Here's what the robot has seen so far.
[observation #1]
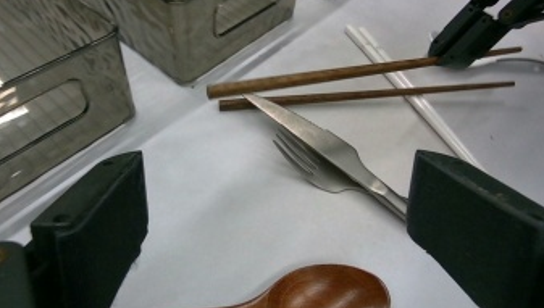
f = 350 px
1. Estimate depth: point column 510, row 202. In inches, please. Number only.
2.8
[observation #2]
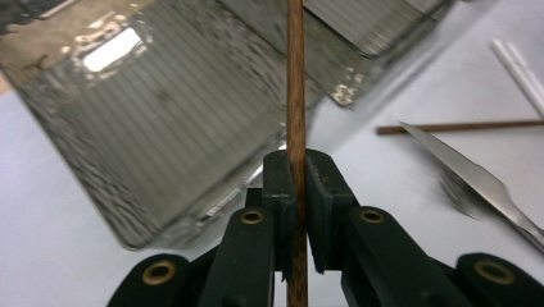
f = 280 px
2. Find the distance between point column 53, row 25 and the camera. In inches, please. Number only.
11.3
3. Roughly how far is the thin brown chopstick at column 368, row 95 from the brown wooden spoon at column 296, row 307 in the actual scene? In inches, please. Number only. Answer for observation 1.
7.1
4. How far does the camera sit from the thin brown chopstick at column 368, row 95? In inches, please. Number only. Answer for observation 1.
11.7
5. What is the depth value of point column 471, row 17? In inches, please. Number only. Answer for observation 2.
11.7
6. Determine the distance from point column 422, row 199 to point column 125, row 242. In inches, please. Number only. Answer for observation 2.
8.9
